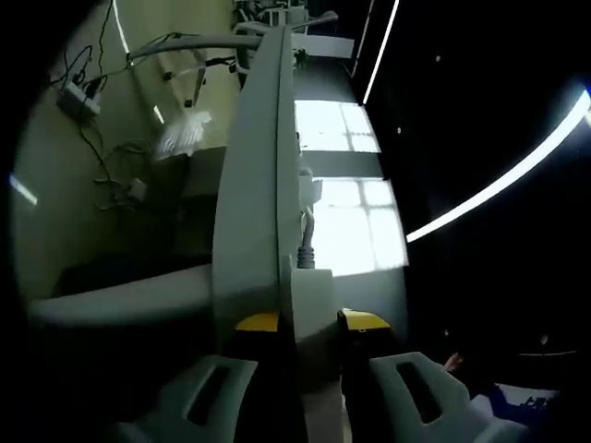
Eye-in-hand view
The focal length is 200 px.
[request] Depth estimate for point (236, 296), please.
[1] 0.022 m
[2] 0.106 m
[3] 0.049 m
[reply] 2
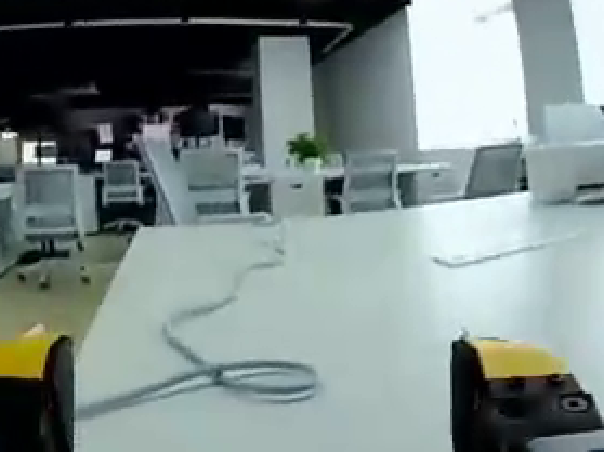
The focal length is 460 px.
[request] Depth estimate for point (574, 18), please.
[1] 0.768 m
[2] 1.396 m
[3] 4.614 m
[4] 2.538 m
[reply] 4
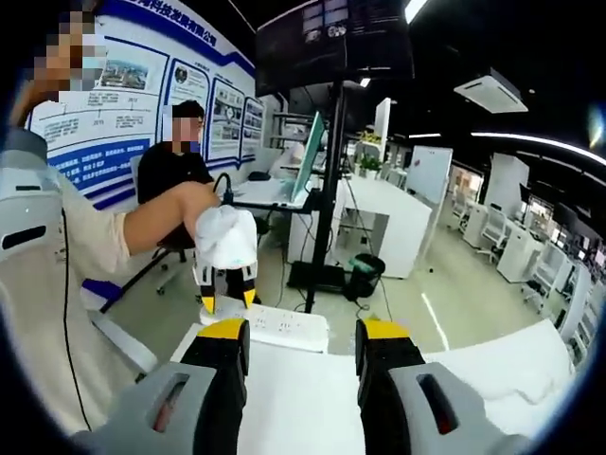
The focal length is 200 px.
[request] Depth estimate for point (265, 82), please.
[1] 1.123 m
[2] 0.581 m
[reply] 2
